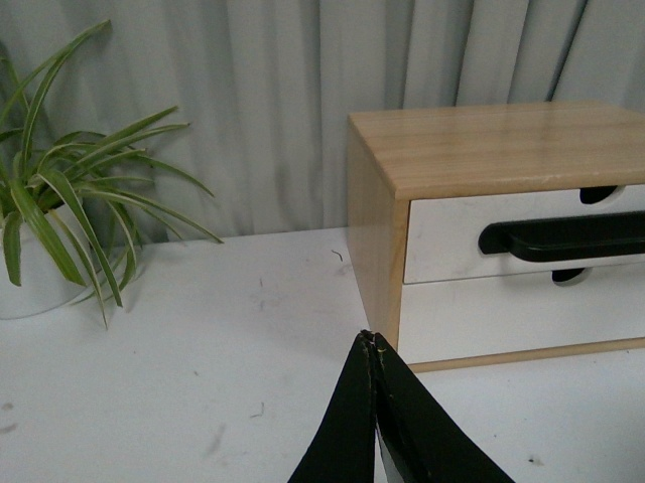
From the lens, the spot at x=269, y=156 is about 23.6 inches away.
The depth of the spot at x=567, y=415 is 14.5 inches.
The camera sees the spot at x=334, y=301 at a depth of 20.7 inches.
